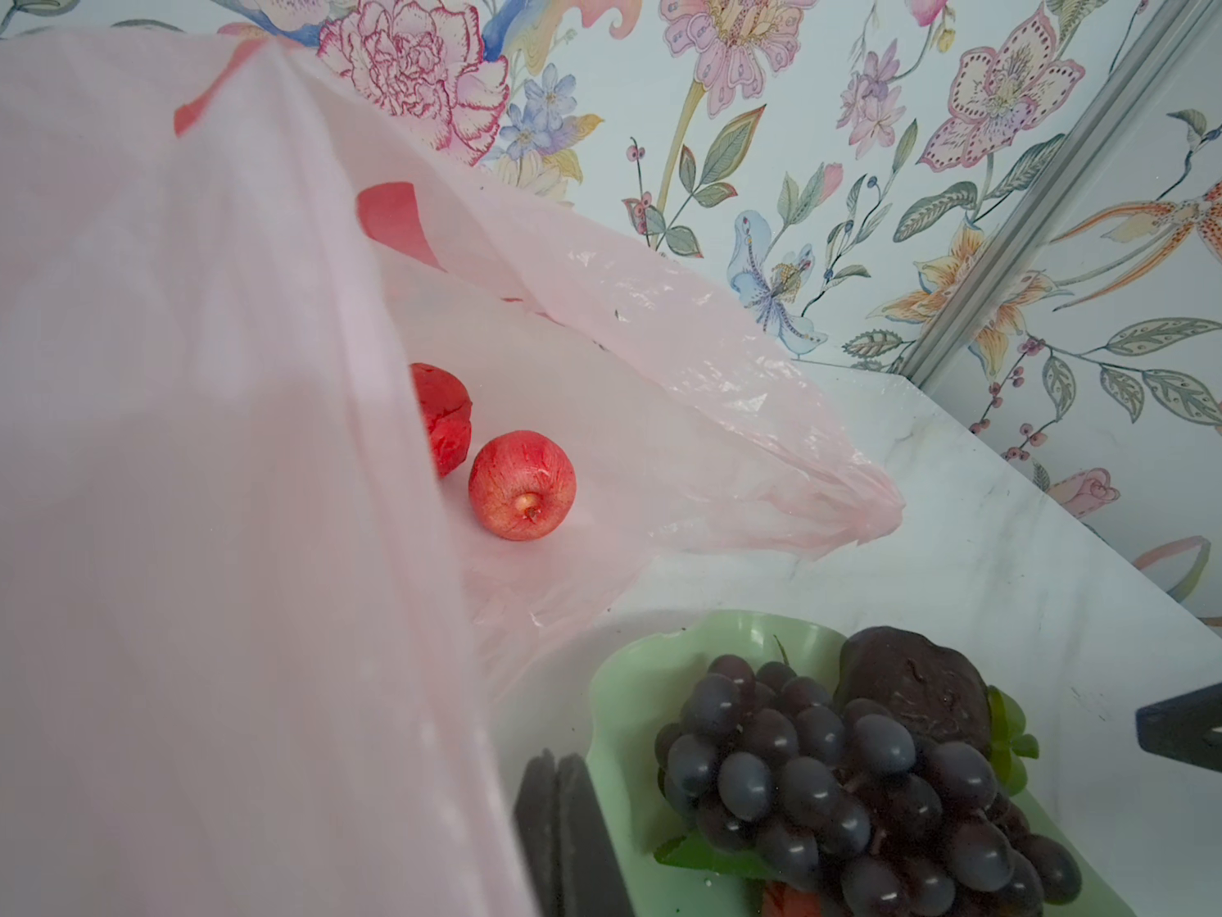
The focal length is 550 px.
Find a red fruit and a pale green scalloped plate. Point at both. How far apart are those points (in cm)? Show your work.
Red fruit: pixel (524, 476), depth ~ 30.1 cm
Pale green scalloped plate: pixel (699, 913), depth ~ 21.9 cm
Gap across the image ~ 17.9 cm
Depth gap = 30.1 - 21.9 = 8.2 cm
Total distance = sqrt(gap across the image**2 + depth gap**2) = sqrt(17.9**2 + 8.2**2) = 19.7 cm
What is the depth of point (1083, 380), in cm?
66.0
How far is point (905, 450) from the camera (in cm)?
60.4
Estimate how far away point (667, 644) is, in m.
0.233
